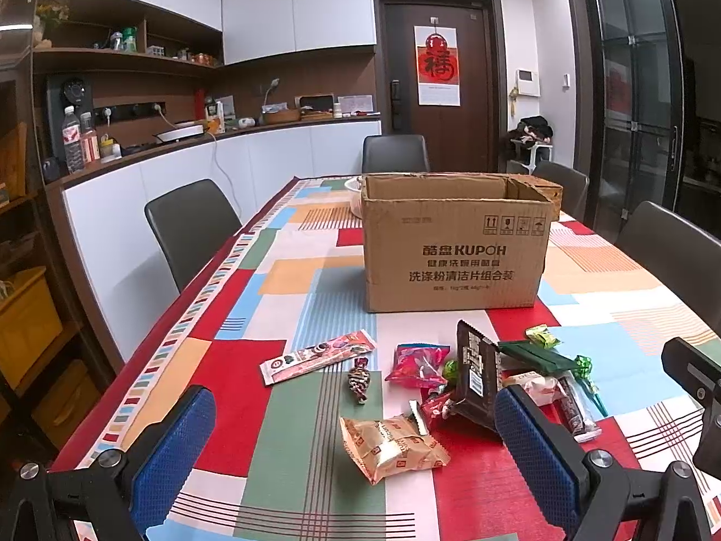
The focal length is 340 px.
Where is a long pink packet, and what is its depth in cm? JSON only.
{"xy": [317, 355], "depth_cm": 35.2}
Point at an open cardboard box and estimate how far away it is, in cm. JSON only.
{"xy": [455, 259], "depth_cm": 38.5}
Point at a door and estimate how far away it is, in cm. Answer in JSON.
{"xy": [464, 126], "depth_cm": 235.4}
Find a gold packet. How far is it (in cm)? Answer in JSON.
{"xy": [391, 446], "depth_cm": 21.5}
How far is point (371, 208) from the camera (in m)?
0.361
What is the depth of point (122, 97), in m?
1.229
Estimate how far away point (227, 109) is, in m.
2.159
